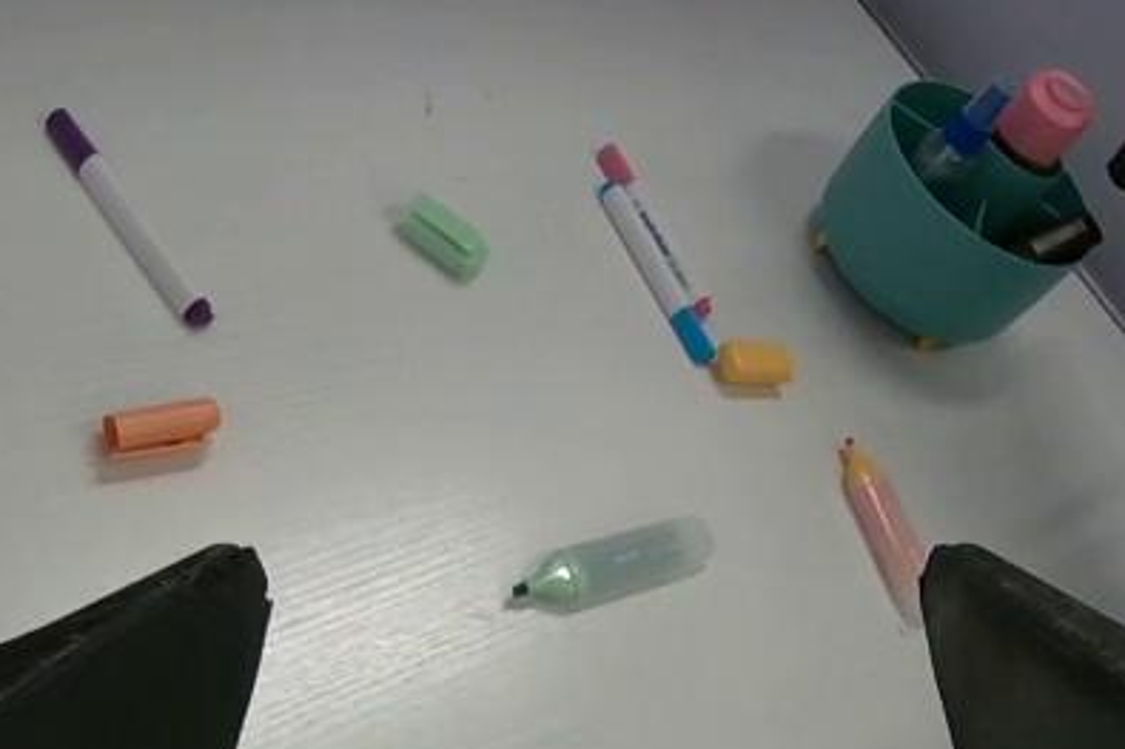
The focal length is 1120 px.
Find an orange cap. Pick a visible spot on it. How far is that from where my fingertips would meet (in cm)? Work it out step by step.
Where the fingertips would meet: pixel (591, 565), depth ~ 14.9 cm
Orange cap: pixel (160, 428), depth ~ 41.4 cm
Ahead = object depth - fingertip depth = 41.4 - 14.9 = 26.5 cm
Right of the fingertips ~ -17.1 cm
Down from the fingertips ~ -2.2 cm
Straight-line distance = sqrt(ahead**2 + right**2 + down**2) = sqrt(26.5**2 + (-17.1)**2 + (-2.2)**2) = 31.6 cm
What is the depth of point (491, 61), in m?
0.65
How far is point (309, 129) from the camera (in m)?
0.55
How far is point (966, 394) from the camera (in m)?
0.68
